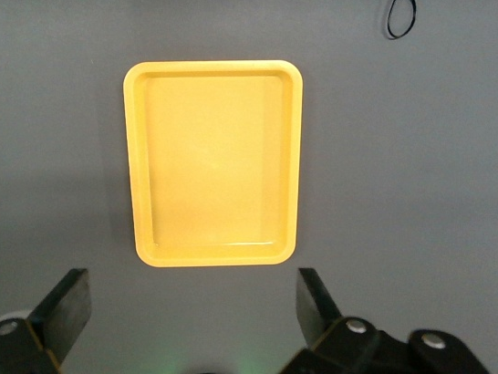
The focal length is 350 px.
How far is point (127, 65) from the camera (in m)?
0.54
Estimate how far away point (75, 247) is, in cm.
61.3
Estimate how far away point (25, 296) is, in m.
0.64
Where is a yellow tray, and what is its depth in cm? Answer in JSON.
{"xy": [213, 125], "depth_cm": 55.8}
